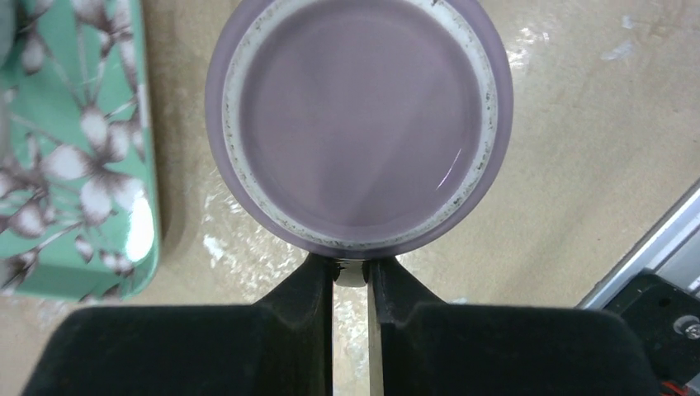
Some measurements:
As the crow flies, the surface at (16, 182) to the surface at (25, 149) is 2.2 centimetres.
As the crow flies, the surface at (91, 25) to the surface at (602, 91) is 23.9 centimetres.
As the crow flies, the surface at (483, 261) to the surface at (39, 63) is 24.7 centimetres.
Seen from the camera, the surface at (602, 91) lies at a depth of 16.8 centimetres.
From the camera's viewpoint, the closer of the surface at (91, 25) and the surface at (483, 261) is the surface at (91, 25).
